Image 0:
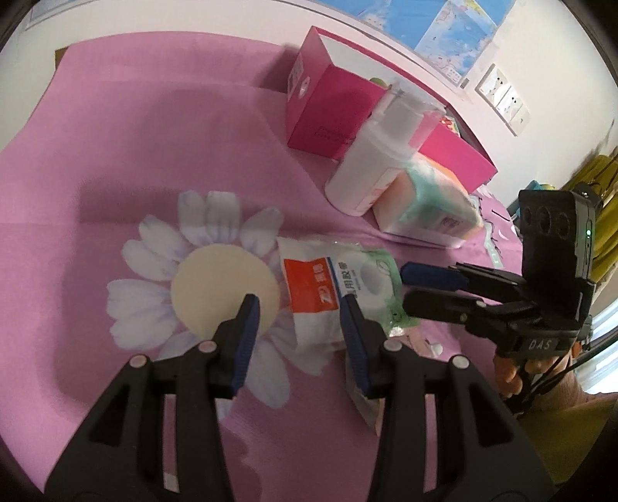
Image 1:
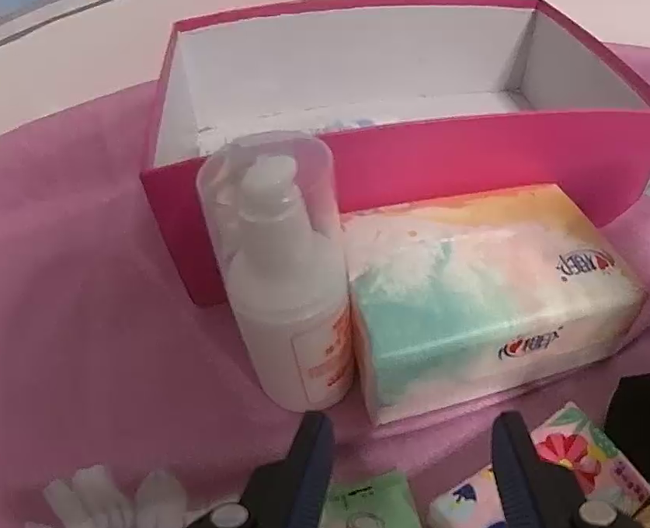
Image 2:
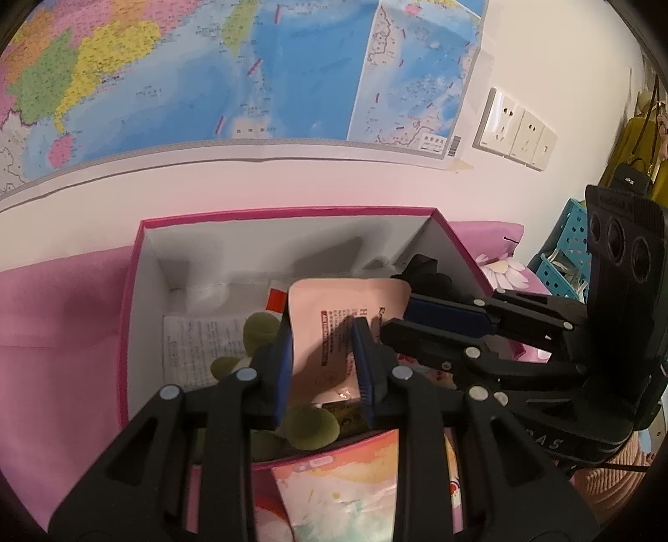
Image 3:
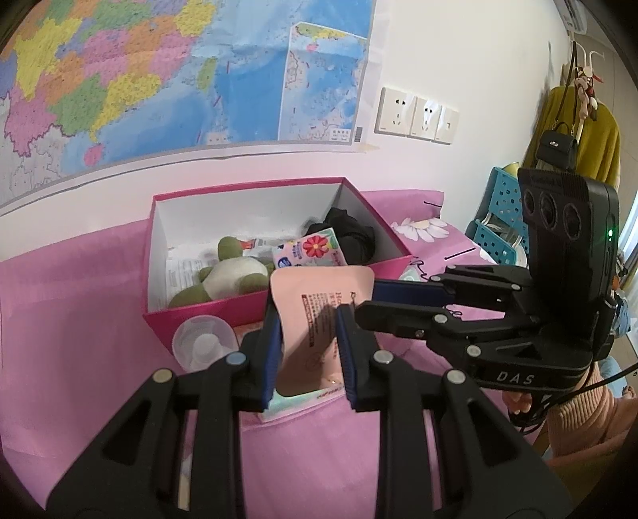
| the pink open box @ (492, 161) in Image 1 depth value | 21.4 centimeters |
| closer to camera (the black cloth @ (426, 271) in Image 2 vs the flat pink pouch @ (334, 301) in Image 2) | the flat pink pouch |
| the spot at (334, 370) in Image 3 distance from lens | 12.2 centimeters |
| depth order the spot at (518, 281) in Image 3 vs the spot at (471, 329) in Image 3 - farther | the spot at (518, 281) in Image 3 |
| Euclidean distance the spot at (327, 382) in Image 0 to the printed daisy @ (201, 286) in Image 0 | 8.8 centimeters |
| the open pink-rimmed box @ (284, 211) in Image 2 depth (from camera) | 20.2 centimeters |
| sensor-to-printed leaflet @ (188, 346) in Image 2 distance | 18.1 centimeters |
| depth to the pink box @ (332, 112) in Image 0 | 18.4 centimeters |
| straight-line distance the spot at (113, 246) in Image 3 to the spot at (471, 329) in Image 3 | 41.4 centimeters |
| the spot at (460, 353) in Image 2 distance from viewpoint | 9.8 centimeters |
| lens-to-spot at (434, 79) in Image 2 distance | 19.1 centimeters |
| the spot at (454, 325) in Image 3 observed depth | 10.0 centimeters |
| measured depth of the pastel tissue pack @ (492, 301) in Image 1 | 17.0 centimeters |
